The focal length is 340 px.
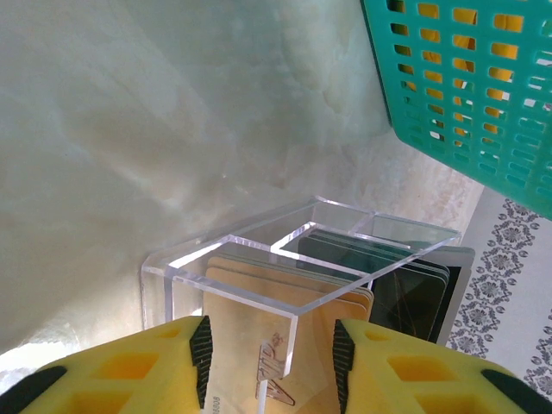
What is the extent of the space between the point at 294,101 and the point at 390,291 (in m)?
0.08

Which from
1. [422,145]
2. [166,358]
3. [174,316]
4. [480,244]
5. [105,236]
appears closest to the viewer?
[166,358]

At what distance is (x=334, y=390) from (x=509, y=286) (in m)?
0.71

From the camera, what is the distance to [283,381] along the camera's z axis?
0.12 m

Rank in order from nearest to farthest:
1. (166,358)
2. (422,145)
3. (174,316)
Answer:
(166,358) → (174,316) → (422,145)

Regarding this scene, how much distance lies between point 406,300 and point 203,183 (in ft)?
0.27

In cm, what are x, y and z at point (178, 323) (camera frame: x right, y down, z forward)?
(-2.3, 2.8, 8.4)

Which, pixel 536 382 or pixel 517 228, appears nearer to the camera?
pixel 536 382

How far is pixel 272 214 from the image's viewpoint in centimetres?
14.6

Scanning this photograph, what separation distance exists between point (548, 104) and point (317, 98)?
8.2 centimetres

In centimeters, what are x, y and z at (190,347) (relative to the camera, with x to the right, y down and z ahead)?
(-1.7, 3.0, 7.3)

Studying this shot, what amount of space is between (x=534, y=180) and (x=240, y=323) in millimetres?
144

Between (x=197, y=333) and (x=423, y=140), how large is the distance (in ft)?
0.55

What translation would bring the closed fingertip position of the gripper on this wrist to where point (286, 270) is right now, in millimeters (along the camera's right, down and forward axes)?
(5, -14, 18)

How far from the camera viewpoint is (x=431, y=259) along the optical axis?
0.456ft

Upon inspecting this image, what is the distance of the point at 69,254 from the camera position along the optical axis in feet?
0.28

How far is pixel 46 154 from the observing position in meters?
0.07

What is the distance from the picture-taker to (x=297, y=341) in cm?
11.4

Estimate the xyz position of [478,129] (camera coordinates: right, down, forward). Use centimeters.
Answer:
(9.4, -3.6, 15.2)

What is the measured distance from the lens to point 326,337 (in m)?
0.11

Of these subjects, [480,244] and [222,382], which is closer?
[222,382]

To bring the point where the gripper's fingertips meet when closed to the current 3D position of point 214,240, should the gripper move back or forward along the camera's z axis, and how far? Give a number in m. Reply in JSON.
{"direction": "forward", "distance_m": 0.030}

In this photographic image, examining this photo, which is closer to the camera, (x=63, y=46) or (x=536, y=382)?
(x=63, y=46)

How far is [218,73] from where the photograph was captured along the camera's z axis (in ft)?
0.34

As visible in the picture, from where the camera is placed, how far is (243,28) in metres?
0.10

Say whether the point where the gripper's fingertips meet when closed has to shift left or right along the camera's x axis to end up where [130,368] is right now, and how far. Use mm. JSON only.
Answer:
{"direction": "left", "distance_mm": 31}

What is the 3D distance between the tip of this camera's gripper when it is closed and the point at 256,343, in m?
0.03
